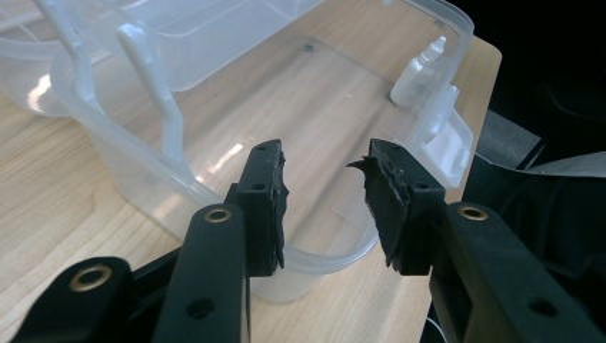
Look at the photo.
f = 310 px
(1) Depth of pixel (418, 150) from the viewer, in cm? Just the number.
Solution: 20.7
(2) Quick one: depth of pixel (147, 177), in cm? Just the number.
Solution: 18.0
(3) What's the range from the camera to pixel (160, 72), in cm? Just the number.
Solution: 12.8
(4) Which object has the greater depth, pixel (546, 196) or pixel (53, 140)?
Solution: pixel (546, 196)
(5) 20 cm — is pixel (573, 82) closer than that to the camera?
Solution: no
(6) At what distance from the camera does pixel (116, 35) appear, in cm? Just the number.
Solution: 12.8
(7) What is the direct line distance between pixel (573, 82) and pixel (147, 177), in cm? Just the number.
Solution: 56.9
